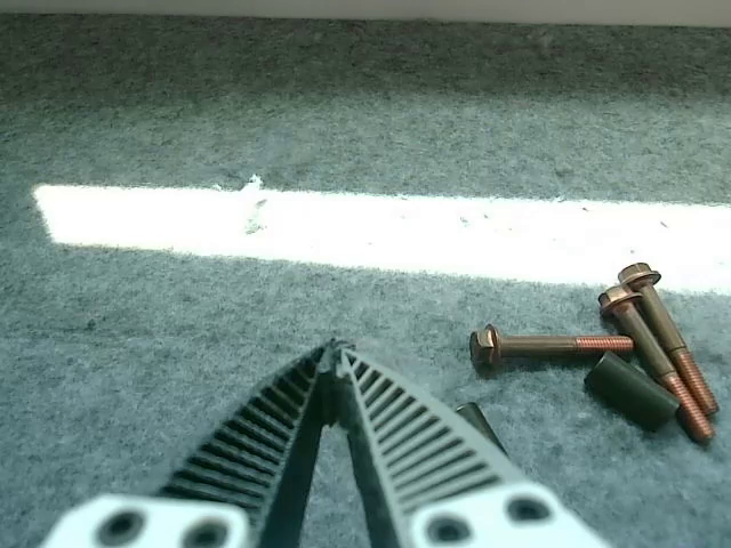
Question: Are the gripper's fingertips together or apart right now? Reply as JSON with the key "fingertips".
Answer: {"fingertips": "together"}

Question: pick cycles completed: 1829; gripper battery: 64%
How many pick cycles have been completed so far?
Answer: 1829 cycles

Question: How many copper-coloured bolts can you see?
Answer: Three bolts

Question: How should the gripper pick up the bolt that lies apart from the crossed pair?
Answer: Close the fingers across the middle of its shank and lift it straight up.

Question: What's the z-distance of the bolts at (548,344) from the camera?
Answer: 235 mm

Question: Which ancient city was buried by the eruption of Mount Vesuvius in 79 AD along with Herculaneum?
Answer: Pompeii

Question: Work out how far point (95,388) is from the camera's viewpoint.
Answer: 231 mm

